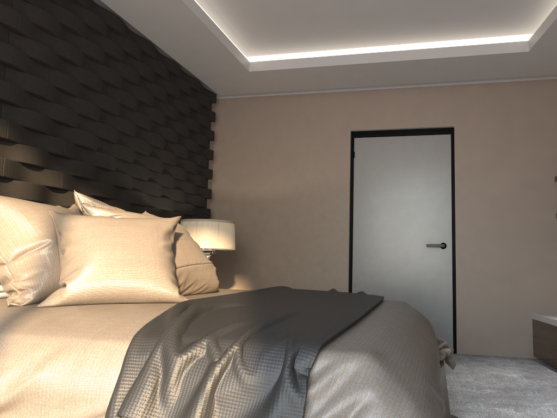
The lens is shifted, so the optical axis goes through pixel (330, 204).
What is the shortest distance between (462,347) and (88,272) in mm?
3418

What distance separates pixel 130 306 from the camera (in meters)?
1.78

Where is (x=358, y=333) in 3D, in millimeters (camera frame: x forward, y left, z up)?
(1478, -83, -400)

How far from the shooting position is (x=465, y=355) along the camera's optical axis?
4209 mm

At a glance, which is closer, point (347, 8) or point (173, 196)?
point (347, 8)

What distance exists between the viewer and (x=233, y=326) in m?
1.39

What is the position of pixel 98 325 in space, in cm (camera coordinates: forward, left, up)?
(149, 73, -38)

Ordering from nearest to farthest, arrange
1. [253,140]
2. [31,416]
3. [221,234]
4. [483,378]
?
[31,416], [483,378], [221,234], [253,140]

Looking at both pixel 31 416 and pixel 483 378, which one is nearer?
pixel 31 416

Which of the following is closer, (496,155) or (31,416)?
(31,416)

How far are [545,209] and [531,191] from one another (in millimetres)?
199

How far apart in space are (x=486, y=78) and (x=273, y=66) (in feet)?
6.40

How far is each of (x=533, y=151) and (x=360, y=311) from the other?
10.5 feet

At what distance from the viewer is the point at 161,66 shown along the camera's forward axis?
12.9 ft

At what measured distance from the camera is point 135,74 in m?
3.58

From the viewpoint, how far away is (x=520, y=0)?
11.3 feet

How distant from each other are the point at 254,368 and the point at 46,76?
2.44 metres

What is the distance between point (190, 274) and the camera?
2.26 metres

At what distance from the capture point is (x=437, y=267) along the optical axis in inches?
176

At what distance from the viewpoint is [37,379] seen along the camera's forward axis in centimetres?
134

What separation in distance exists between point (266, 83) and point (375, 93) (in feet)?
3.52

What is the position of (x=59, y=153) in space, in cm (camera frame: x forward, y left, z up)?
(285, 162, 30)

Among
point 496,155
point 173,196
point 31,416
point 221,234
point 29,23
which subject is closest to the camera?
point 31,416
